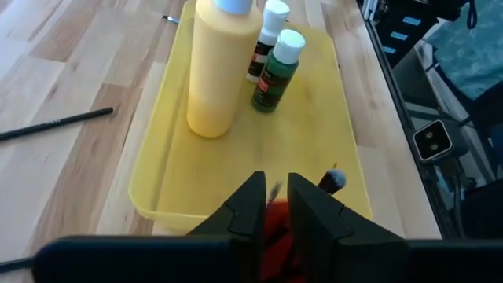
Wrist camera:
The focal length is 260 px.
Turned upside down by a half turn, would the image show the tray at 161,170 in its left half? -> no
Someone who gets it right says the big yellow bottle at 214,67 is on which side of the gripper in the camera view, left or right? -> left
